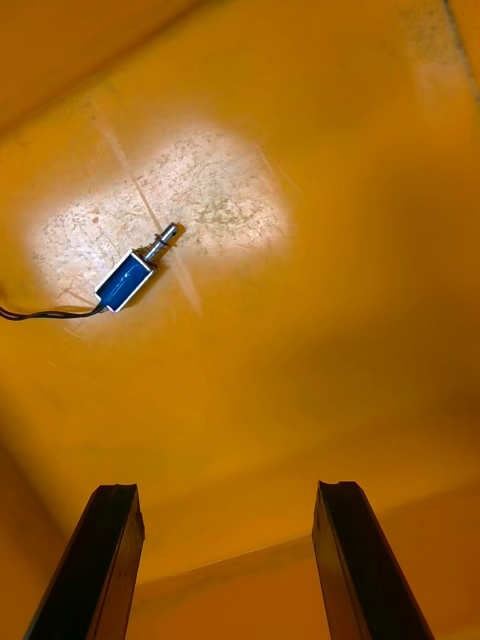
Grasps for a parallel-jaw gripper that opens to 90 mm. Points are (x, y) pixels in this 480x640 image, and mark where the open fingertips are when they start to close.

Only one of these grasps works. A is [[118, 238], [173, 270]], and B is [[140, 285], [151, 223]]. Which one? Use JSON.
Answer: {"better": "A", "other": "finger_hits_object"}

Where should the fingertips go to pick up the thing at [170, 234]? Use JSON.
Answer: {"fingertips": [[102, 251], [156, 307]]}

